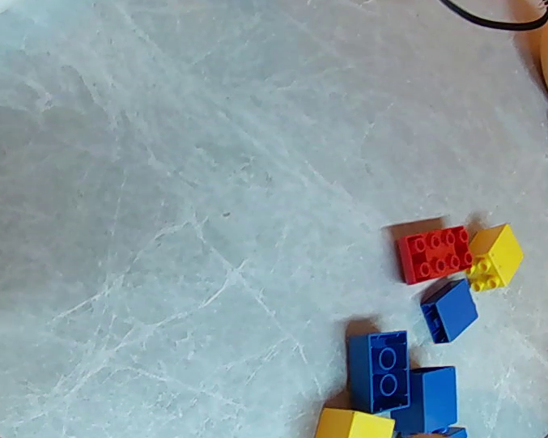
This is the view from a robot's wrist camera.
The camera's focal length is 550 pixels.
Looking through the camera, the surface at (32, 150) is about 255 mm away.
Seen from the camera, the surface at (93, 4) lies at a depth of 290 mm.
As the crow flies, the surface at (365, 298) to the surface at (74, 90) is 214 mm.
